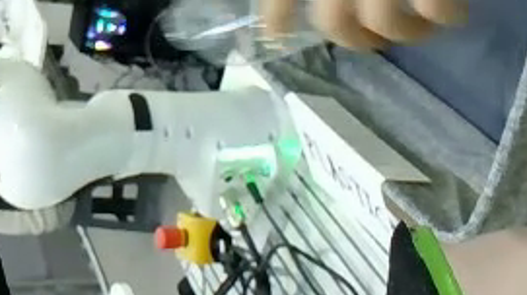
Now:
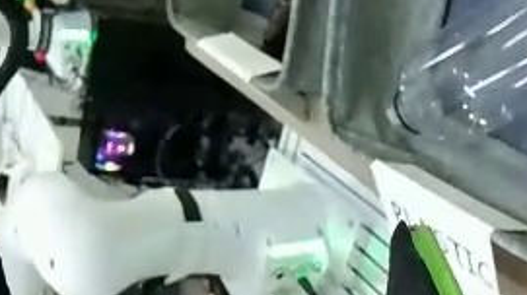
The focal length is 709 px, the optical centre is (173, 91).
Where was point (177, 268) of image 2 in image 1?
[126, 170]
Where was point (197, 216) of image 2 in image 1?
[147, 122]
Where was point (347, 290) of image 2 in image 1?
[293, 196]
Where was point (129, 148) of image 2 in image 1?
[120, 28]
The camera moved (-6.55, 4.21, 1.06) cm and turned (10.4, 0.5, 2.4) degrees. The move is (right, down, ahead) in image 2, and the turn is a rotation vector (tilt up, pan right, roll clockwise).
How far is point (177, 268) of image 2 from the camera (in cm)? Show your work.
Same point in image 1: (126, 170)
Lens distortion: small
Corrected for the turn = (126, 170) rotated by (-10.4, -0.5, -2.4) degrees = (124, 307)
Parallax in x = 124 - 177 = -53 px
Pixels from centre = 124 - 173 = -49 px
Depth = (focal length * move right - pixels from centre * move ahead) / parallax = (709 * (-6.55) - (-49) * 1.06) / (-53) = (-4643.95 - (-51.94)) / (-53) = -4592.01 / (-53) = 86.6 cm
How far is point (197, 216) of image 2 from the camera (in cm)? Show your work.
Same point in image 1: (147, 122)
Lens distortion: small
Corrected for the turn = (147, 122) rotated by (-10.4, -0.5, -2.4) degrees = (144, 255)
Parallax in x = 144 - 197 = -53 px
Pixels from centre = 144 - 173 = -29 px
Depth = (focal length * move right - pixels from centre * move ahead) / parallax = (709 * (-6.55) - (-29) * 1.06) / (-53) = (-4643.95 - (-30.74)) / (-53) = -4613.21 / (-53) = 87.0 cm
